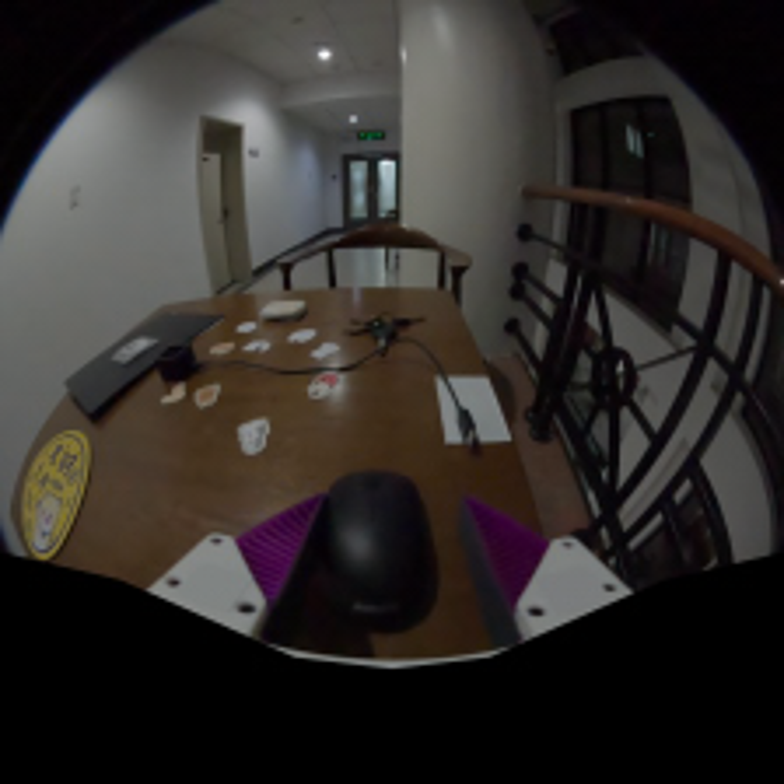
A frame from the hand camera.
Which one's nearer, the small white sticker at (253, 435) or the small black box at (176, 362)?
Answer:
the small white sticker
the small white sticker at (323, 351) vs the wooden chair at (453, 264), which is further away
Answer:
the wooden chair
